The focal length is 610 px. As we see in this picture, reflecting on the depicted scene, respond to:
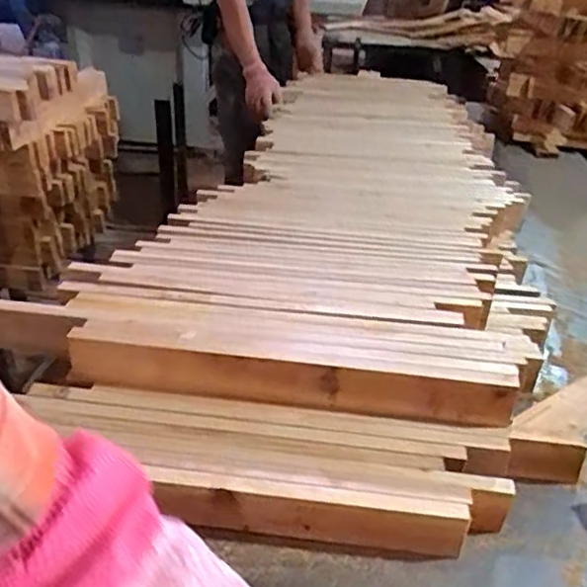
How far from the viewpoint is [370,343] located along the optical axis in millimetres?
687

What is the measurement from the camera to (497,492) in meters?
0.595

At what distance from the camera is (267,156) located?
130.1 cm

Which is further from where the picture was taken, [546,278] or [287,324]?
[546,278]

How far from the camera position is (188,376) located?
2.217 feet

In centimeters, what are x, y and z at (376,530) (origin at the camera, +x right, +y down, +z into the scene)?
(7.8, 22.3, 57.6)

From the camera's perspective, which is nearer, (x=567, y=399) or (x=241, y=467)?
(x=241, y=467)

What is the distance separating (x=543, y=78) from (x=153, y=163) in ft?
4.404

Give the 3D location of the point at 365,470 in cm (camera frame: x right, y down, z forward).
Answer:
(7.1, 17.6, 60.8)

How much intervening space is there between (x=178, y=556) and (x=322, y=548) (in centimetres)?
33.4

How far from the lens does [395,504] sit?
57.1 cm

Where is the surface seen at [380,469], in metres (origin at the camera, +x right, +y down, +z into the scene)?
(0.087, 0.176, 0.611)

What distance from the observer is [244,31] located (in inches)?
71.50

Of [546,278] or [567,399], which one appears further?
[546,278]

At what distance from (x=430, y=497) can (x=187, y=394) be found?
278mm

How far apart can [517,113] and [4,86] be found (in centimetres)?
146.0

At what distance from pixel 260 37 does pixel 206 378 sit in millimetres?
1652

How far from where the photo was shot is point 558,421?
29.03 inches

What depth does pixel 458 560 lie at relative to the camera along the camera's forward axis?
603mm

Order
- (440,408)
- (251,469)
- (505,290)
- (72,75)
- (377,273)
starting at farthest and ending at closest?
(72,75)
(505,290)
(377,273)
(440,408)
(251,469)

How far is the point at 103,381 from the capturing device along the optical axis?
2.207 ft

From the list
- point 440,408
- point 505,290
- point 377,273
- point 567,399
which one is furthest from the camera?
point 505,290

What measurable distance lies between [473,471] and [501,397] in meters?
0.084
